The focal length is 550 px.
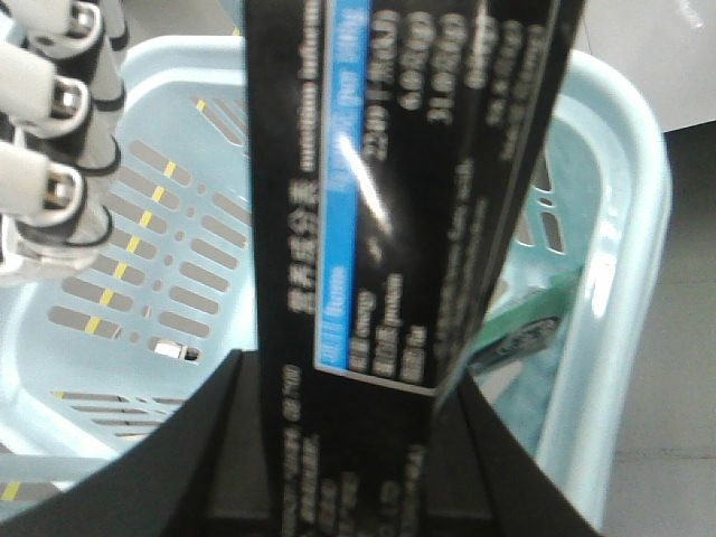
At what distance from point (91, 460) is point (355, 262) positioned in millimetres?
254

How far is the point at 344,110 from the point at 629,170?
160 mm

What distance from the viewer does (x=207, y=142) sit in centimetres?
36.8

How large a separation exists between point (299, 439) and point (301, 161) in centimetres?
3.5

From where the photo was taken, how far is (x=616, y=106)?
0.613 ft

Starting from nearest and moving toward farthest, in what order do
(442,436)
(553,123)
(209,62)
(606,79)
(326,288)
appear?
(326,288) → (442,436) → (606,79) → (553,123) → (209,62)

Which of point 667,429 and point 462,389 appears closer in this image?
point 462,389

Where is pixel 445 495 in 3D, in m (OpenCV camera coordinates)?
(0.014, 0.034, 0.075)

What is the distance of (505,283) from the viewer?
372mm

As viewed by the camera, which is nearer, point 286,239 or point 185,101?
point 286,239

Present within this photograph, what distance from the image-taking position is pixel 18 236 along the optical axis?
0.14m

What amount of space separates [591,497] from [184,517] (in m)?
0.14

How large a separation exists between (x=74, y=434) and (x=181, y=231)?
0.16 meters

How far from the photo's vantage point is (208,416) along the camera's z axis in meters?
0.09

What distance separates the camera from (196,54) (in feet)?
0.98

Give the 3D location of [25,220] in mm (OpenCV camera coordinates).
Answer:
(-67, -5, 117)

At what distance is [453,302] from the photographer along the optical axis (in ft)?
0.20

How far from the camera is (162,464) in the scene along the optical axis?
7.4cm

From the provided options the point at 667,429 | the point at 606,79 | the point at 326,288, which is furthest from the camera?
the point at 667,429

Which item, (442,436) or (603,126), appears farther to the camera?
(603,126)

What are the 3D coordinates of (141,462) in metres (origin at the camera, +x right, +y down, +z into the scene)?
(-0.027, 0.029, 0.074)

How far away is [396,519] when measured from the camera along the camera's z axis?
0.07 meters

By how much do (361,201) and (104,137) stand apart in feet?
0.33
